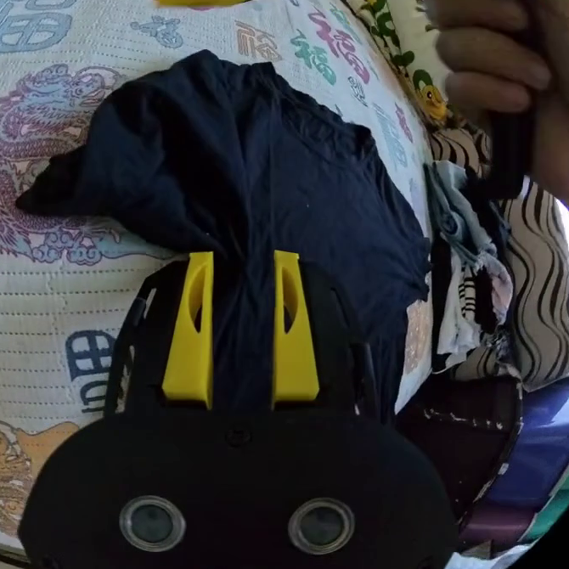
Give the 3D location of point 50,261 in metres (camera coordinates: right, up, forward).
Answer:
(-0.136, 0.008, 0.095)

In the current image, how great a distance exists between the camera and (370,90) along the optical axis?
0.382 meters

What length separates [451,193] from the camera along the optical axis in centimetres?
55.2

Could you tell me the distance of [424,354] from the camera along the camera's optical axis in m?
0.538

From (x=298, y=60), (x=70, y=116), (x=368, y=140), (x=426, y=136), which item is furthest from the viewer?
(x=426, y=136)

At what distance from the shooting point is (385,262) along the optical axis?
32.7cm

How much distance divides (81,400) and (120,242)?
0.363ft

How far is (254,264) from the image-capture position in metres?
0.189

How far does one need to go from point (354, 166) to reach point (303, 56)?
18.1cm

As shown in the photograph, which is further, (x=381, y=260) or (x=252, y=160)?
(x=381, y=260)

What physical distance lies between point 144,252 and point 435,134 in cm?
107.7

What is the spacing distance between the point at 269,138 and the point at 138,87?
4.97 inches

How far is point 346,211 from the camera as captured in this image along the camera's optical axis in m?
0.267

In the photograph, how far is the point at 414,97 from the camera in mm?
653

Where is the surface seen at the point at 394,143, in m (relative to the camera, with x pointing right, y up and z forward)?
(0.248, 0.285, 0.428)

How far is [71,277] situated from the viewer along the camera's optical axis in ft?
0.345

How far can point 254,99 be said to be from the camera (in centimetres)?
18.0

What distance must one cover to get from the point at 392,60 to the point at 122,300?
1.052 metres

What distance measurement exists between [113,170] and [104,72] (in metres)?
0.104

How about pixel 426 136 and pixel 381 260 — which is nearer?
pixel 381 260

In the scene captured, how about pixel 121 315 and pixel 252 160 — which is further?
pixel 252 160

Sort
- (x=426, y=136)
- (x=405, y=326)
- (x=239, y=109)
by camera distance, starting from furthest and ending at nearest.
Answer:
(x=426, y=136), (x=405, y=326), (x=239, y=109)

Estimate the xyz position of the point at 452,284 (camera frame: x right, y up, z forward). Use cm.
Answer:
(45.8, -1.7, 57.2)
